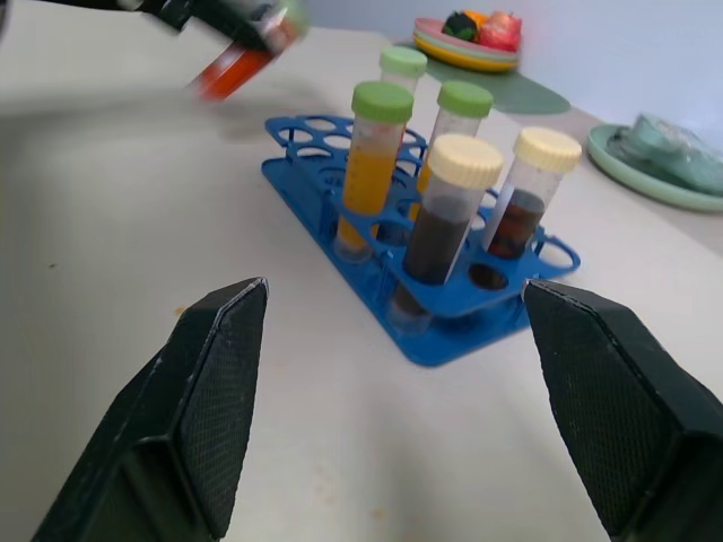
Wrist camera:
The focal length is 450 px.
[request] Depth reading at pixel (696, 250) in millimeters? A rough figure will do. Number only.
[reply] 434
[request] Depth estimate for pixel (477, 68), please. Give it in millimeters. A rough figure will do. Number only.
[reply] 757
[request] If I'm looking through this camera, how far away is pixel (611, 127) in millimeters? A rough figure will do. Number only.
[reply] 612
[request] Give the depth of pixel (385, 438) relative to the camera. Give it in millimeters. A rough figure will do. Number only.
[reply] 217
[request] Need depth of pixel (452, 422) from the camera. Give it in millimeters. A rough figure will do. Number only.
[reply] 231
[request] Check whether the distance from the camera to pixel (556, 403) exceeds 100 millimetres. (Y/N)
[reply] N
